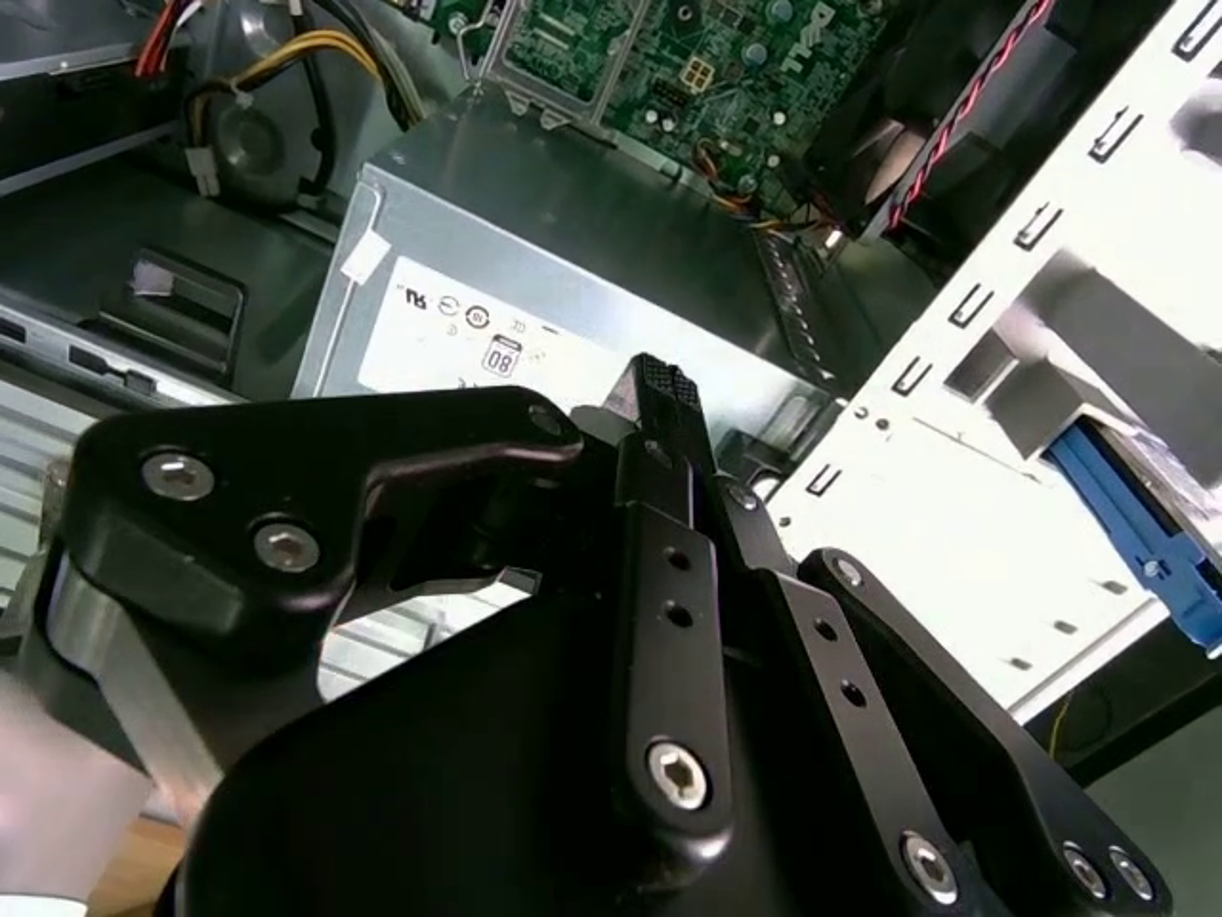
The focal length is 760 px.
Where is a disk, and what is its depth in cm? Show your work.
Position in the image: (1144, 537)
Opposite edges: (1124, 557), (1174, 515)
Span in the image = sqrt((1174 - 1124)**2 + (557 - 515)**2) = 65 px
Real span ~ 2.4 cm
Depth = focal length * real span / span in the image = 760 * 2.4 / 65 = 28.1 cm
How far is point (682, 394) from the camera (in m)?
0.154
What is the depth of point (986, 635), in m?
0.485
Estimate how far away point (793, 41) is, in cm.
28.7
